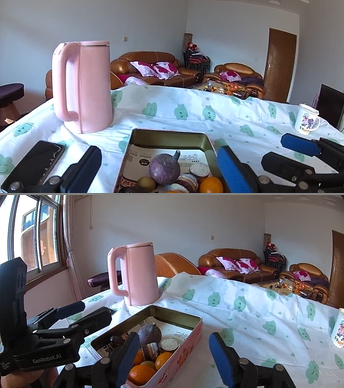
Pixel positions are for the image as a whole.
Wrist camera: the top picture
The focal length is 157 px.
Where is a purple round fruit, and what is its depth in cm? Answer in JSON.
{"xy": [164, 171], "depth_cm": 20.9}
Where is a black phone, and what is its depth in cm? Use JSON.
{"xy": [35, 163], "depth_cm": 20.4}
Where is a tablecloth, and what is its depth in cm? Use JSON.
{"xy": [189, 111], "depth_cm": 49.2}
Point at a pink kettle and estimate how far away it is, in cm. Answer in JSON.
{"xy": [83, 85], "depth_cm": 31.3}
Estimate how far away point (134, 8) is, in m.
2.755
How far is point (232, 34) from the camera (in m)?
3.831
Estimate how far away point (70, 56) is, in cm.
26.6
